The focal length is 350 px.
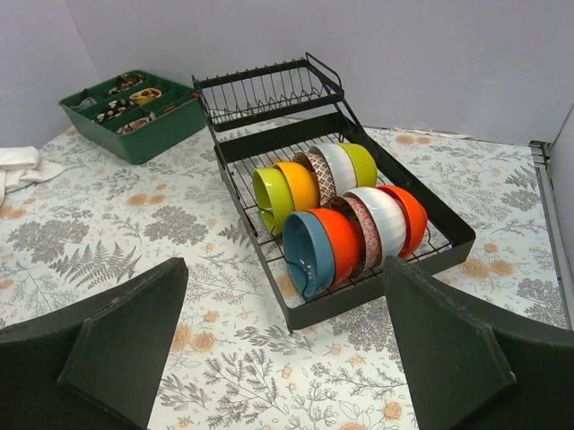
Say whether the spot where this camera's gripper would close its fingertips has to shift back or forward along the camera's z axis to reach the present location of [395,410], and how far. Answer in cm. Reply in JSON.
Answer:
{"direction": "forward", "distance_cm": 24.6}

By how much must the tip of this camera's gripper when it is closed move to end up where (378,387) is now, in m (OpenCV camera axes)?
(0.110, 0.180, 0.265)

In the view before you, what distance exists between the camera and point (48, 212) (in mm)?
687

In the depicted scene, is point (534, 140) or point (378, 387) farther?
point (534, 140)

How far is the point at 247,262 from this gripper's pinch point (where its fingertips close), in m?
0.420

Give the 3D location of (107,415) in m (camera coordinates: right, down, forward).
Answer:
(-0.044, 0.048, 0.085)

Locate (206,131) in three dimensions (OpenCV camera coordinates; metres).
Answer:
(-0.197, -0.215, 0.861)

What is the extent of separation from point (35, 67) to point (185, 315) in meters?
0.793

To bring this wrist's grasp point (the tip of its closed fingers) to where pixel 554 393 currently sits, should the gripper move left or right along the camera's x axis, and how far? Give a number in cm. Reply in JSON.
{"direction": "right", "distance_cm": 4.4}

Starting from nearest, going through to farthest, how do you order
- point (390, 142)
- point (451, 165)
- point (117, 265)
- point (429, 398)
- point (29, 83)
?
point (429, 398) < point (117, 265) < point (451, 165) < point (390, 142) < point (29, 83)

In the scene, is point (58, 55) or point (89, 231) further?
point (58, 55)

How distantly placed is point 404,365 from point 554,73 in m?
0.771

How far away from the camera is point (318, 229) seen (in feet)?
1.444

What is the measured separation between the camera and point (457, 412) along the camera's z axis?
0.084 m

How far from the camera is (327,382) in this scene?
42.2cm

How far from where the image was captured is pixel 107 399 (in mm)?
85

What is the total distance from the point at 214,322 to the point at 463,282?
0.359 metres

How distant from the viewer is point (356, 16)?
0.704 m

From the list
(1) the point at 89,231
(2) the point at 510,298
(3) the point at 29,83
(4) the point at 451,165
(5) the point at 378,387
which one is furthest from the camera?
(3) the point at 29,83

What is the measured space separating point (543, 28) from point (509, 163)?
0.239 metres

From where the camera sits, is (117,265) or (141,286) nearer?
(141,286)

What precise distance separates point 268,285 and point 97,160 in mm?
546

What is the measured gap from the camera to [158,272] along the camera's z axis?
119 millimetres

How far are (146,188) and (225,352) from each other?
407mm

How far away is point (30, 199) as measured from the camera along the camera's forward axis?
2.367 feet

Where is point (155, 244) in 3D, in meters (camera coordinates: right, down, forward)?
(-0.226, 0.043, 0.604)

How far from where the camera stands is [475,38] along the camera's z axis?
0.659m
